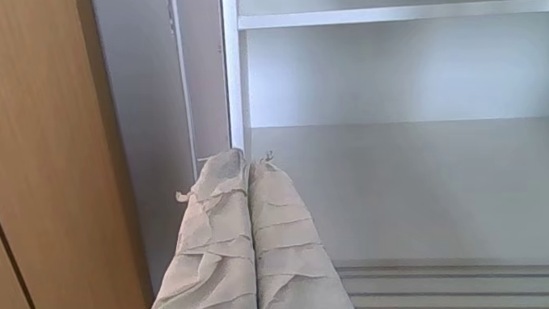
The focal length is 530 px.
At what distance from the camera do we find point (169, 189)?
26.67 inches

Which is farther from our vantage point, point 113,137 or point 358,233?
point 358,233

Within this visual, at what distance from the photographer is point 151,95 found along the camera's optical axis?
0.606 metres

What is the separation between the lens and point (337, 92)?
47.86 inches

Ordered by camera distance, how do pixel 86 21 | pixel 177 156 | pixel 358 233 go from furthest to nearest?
pixel 358 233 > pixel 177 156 > pixel 86 21

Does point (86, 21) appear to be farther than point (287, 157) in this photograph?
No

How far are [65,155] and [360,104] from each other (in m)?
0.844

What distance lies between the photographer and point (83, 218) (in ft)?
1.747

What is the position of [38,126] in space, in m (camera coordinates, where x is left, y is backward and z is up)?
(0.226, -0.479, 0.028)

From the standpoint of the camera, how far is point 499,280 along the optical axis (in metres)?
0.896

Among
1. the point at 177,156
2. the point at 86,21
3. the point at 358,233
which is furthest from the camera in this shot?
the point at 358,233

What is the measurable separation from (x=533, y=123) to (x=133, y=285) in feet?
3.212

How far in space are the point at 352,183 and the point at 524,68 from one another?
0.443m

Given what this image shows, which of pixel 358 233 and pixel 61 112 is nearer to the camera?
pixel 61 112

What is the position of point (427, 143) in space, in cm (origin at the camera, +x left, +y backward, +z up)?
(-31.9, -118.8, 2.0)

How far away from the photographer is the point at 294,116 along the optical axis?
4.082 ft

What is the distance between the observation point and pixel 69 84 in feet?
1.522

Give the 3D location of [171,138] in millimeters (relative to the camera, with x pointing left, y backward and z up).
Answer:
(128, -640, 19)

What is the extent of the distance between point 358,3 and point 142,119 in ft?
1.060

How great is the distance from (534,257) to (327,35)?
1.863 feet

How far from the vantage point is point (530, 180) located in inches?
42.55

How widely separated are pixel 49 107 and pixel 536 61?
3.416ft

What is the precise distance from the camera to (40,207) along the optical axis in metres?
0.520
